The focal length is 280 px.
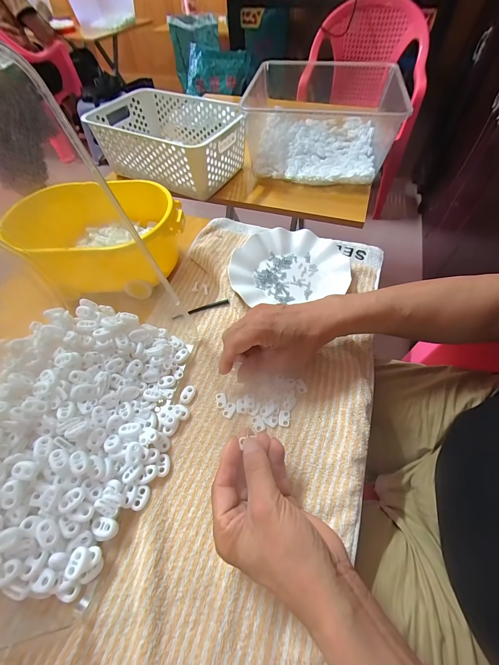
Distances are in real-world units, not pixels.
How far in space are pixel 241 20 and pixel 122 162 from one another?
1183mm

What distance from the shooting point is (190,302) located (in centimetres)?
42.5

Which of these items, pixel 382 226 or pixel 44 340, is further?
pixel 382 226

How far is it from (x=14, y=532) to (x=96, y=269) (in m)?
0.281

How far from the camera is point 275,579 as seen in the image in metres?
0.190

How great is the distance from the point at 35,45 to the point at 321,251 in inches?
85.23

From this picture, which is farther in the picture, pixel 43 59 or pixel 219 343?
pixel 43 59

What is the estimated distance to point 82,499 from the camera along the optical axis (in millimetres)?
254

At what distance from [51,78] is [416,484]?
239.4cm

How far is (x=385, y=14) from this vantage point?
110.8 cm

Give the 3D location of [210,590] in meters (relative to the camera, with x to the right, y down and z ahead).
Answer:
(-0.034, 0.227, 0.243)

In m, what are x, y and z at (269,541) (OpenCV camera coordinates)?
(0.014, 0.148, 0.196)

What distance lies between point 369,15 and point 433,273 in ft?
3.485

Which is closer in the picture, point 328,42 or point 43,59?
point 328,42

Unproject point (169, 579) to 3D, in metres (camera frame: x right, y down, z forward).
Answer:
(-0.072, 0.221, 0.248)

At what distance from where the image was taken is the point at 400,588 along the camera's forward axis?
0.876 feet

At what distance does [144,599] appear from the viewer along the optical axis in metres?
0.236

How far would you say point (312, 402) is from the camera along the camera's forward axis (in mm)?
333

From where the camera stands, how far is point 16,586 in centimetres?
22.3

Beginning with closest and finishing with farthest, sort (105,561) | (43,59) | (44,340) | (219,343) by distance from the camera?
(105,561)
(44,340)
(219,343)
(43,59)

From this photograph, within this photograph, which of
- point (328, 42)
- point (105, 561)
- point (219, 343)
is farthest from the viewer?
point (328, 42)

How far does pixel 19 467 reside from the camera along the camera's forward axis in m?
0.251

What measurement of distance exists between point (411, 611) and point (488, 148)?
3.853 feet
